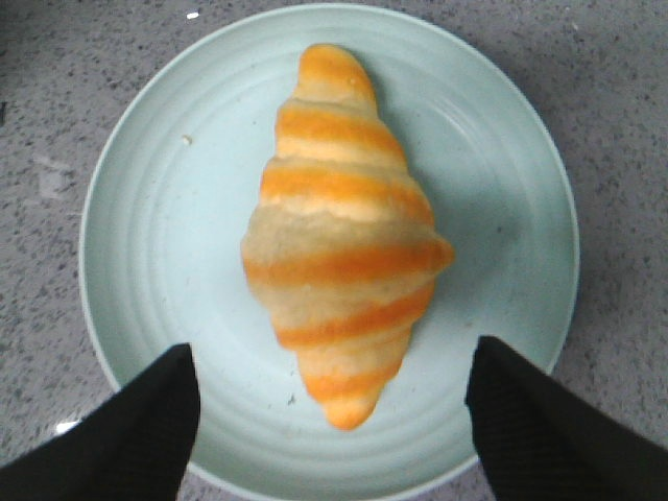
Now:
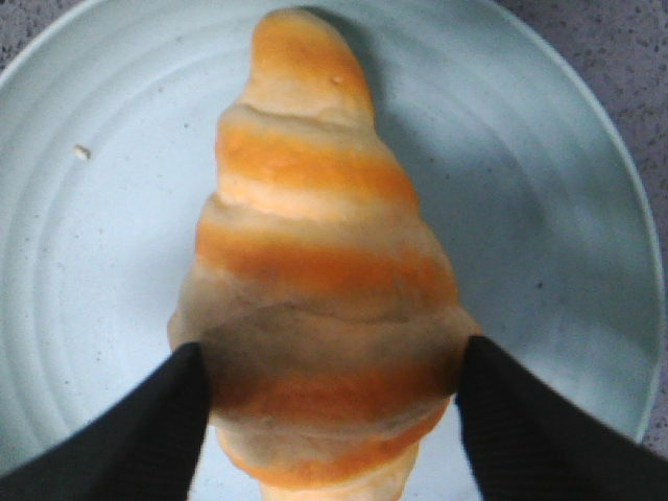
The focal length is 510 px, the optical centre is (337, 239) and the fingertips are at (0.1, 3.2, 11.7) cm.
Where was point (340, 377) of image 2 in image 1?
[352, 252]
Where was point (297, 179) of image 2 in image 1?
[326, 135]
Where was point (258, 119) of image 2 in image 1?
[303, 104]
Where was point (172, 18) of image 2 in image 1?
[250, 52]
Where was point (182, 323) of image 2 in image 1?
[250, 236]
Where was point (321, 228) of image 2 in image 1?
[340, 164]
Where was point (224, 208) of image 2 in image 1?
[280, 160]
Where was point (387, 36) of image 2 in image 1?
[387, 61]
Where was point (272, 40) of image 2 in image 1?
[312, 59]
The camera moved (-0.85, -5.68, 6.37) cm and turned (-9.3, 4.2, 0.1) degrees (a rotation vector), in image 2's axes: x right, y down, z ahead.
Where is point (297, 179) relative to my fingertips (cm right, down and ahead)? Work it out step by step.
Same point in image 1: (326, 135)
Lens distortion: small
Corrected for the turn = (326, 135) rotated by (9.3, -4.2, -0.1) degrees = (287, 44)
Shift in y = 44 − 179 = -135 px
Pixels from centre = 44 − 239 = -195 px
Depth = (focal length × move down − pixels from centre × move ahead) / shift = (510 × (-5.68) − (-195) × 6.37) / (-135) = (-2896.8 − (-1242.15)) / (-135) = -1654.65 / (-135) = 12.3 cm
Right of the camera = (x − centre x) × depth / focal length = (297 − 337) × 12.3 / 510 = -1.0 cm
Down from the camera = (y − centre y) × depth / focal length = (179 − 239) × 12.3 / 510 = -1.4 cm
From the fingertips = (right, down, depth) − fingertips = (-1.0, -1.4, 12.3) − (0.1, 3.2, 11.7) = (-1.1, -4.6, 0.6) cm
Between the fingers? no
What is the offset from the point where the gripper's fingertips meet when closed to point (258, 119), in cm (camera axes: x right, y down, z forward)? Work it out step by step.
Same point in image 1: (303, 104)
Lens distortion: small
Corrected for the turn = (303, 104) rotated by (9.3, -4.2, -0.1) degrees = (262, 9)
Shift in y = 9 − 119 = -110 px
Pixels from centre = 9 − 239 = -230 px
Depth = (focal length × move down − pixels from centre × move ahead) / shift = (510 × (-5.68) − (-230) × 6.37) / (-110) = (-2896.8 − (-1465.1)) / (-110) = -1431.7 / (-110) = 13.0 cm
Right of the camera = (x − centre x) × depth / focal length = (258 − 337) × 13.0 / 510 = -2.0 cm
Down from the camera = (y − centre y) × depth / focal length = (119 − 239) × 13.0 / 510 = -3.1 cm
From the fingertips = (right, down, depth) − fingertips = (-2.0, -3.1, 13.0) − (0.1, 3.2, 11.7) = (-2.1, -6.3, 1.3) cm
Between the fingers? no
